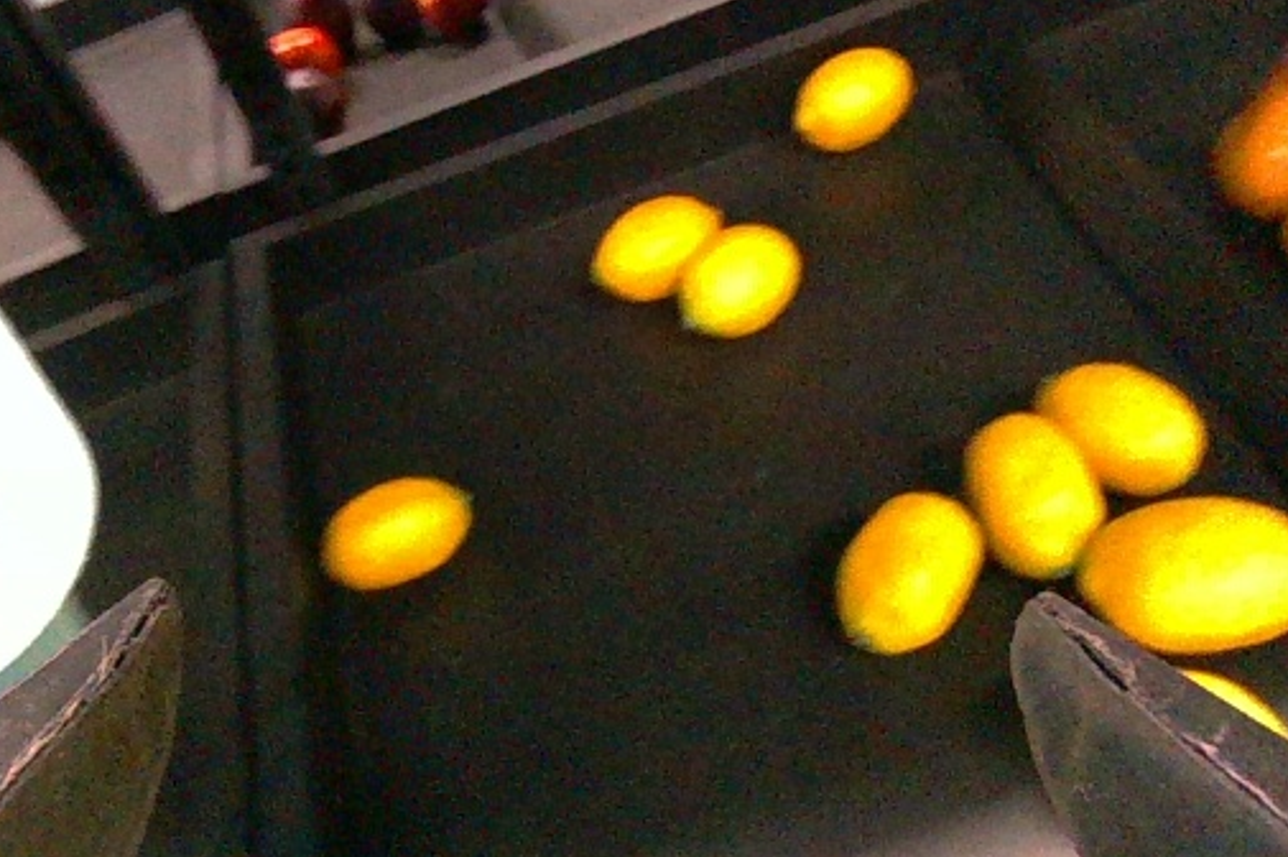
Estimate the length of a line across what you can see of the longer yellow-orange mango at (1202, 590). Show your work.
True size: about 6.9 cm
Edge pixels: (1202, 498), (1202, 656)
Size in the image = 656 - 498 = 158 px
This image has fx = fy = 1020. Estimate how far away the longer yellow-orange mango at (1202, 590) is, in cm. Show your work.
Depth = focal length * true size / size in the image = 1020 * 6.9 / 158 = 44.5 cm
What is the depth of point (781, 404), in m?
0.616
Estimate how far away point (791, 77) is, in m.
0.759
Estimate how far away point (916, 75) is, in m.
0.784
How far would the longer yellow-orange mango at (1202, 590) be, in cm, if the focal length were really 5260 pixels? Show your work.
Depth = focal length * true size / size in the image = 5260 * 6.9 / 158 = 229.7 cm
